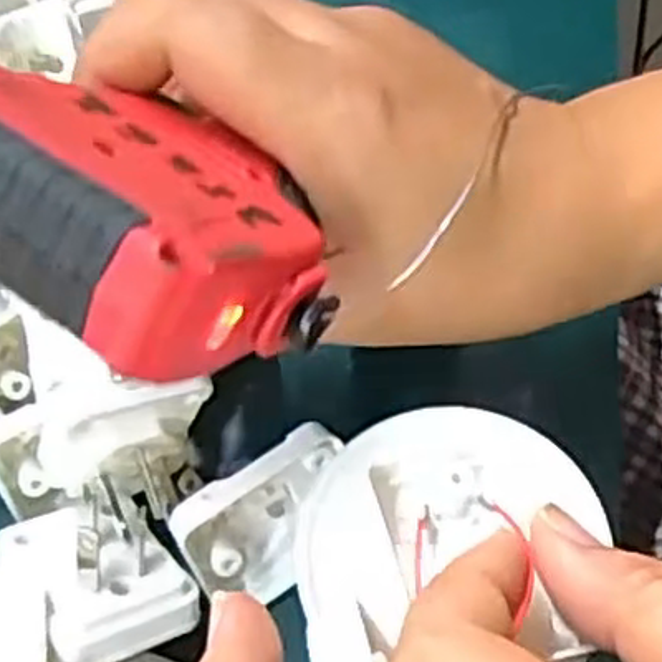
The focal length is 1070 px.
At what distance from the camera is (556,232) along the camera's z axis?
0.245 metres

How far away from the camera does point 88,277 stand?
183 millimetres

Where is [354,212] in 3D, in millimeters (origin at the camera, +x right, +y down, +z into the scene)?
(5, -26, 234)

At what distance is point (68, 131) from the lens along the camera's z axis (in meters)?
0.197

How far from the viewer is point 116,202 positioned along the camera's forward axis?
18.2 cm

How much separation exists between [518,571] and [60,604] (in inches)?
4.71

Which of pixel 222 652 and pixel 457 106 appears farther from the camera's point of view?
pixel 457 106

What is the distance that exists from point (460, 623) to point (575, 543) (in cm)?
3.8

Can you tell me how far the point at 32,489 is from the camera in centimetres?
28.7

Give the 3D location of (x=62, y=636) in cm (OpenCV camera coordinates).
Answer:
(-6.2, 7.1, 25.5)

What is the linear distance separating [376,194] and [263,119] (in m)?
0.029

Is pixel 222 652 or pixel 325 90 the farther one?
pixel 325 90

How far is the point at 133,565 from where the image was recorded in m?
0.270

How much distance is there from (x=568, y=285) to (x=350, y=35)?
0.253 ft

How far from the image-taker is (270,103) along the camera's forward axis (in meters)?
0.220

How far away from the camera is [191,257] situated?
180 millimetres

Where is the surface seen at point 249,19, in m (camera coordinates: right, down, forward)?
(-0.017, -0.066, 0.225)

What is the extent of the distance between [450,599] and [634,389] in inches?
8.24

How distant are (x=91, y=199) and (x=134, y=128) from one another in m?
0.036

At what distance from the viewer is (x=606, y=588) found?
18.9 cm
